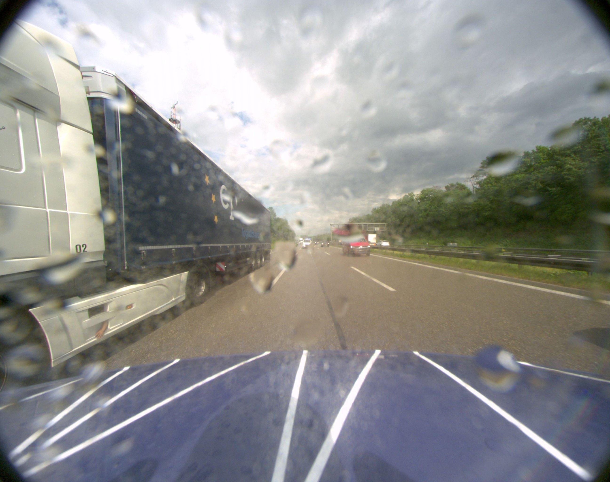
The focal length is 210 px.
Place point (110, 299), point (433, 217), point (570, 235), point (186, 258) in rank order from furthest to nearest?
1. point (433, 217)
2. point (570, 235)
3. point (186, 258)
4. point (110, 299)

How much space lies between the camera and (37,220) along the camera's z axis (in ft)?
7.19

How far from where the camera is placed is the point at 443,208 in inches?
2200

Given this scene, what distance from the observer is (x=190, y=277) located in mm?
4969

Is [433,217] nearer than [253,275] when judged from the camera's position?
No

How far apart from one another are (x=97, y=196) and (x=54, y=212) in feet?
1.77

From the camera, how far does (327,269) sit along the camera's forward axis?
12197 mm

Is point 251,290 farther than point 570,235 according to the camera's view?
No

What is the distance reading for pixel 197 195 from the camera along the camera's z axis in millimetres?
5391

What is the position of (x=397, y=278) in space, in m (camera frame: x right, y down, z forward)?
(3.72, 1.44, 8.74)

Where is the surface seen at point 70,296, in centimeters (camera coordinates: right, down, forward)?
(-267, 60, 243)

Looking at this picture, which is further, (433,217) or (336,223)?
(336,223)

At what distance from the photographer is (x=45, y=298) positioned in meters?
2.19

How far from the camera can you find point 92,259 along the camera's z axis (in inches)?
106

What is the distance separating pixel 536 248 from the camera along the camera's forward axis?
26.2 metres

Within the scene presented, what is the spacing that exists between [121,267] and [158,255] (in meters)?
0.78

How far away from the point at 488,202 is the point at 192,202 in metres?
54.3

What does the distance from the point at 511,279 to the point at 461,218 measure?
51709 mm

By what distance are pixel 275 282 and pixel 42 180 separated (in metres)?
7.06

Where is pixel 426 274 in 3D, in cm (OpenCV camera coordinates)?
(530, 136, 944)

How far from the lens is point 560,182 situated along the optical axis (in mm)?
30972

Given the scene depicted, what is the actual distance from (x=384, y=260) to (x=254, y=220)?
390 inches

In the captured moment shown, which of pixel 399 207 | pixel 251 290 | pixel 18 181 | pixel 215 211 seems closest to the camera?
pixel 18 181
